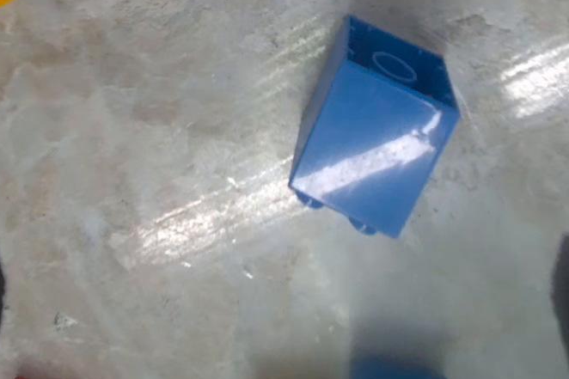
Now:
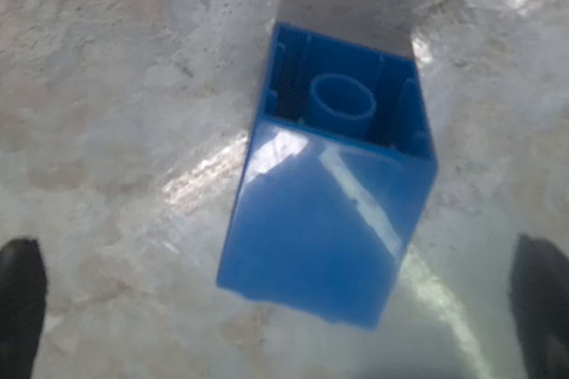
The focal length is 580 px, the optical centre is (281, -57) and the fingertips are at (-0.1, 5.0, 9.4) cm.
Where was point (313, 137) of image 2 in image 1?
[378, 81]
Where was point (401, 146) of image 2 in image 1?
[437, 97]
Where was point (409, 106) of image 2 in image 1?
[440, 81]
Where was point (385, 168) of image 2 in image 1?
[425, 110]
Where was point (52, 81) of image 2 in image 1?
[170, 34]
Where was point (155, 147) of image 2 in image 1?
[237, 99]
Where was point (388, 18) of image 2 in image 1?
[429, 23]
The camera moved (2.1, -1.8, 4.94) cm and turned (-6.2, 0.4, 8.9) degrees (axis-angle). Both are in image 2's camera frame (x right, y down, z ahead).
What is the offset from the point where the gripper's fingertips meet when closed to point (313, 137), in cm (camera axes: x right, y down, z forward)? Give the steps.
Match in image 1: (378, 81)
Lens distortion: small
Corrected for the turn = (378, 81) rotated by (6.2, -0.4, -8.9) degrees = (387, 0)
Disparity in y = 0 - 137 = -137 px
Pixels from centre = 0 - (-57) = 57 px
Depth = (focal length * move down - pixels from centre * move ahead) / disparity = (580 * (-1.8) - 57 * 4.94) / (-137) = (-1044 - 281.58) / (-137) = -1325.58 / (-137) = 9.7 cm
Right of the camera ~ 0.5 cm
Down from the camera ~ 3.0 cm
From the fingertips = (right, down, depth) - fingertips = (0.5, 3.0, 9.7) - (-0.1, 5.0, 9.4) = (0.6, -2.0, 0.3) cm
Would the fingertips close on that exact spot? maybe
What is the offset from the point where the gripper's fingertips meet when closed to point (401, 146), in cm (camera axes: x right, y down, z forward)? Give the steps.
Match in image 1: (437, 97)
Lens distortion: small
Corrected for the turn = (437, 97) rotated by (6.2, -0.4, -8.9) degrees = (446, 7)
Disparity in y = 7 - 146 = -139 px
Pixels from centre = 7 - (-57) = 64 px
Depth = (focal length * move down - pixels from centre * move ahead) / disparity = (580 * (-1.8) - 64 * 4.94) / (-139) = (-1044 - 316.16) / (-139) = -1360.16 / (-139) = 9.8 cm
Right of the camera ~ 2.0 cm
Down from the camera ~ 3.2 cm
From the fingertips = (right, down, depth) - fingertips = (2.0, 3.2, 9.8) - (-0.1, 5.0, 9.4) = (2.1, -1.8, 0.4) cm
Would the fingertips close on that exact spot? maybe
